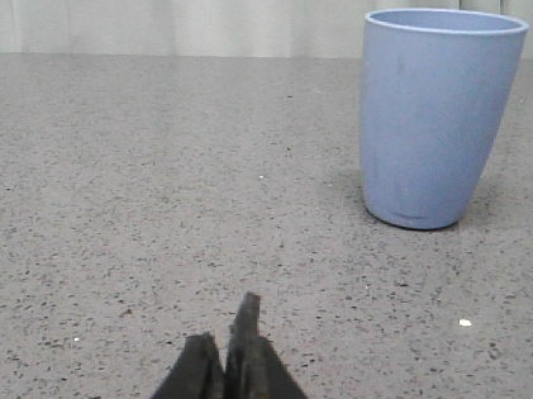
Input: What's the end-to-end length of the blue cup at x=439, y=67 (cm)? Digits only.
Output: 12.0
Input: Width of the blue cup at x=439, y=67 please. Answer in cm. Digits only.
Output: 6.8
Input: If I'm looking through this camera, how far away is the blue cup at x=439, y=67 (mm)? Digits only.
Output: 286
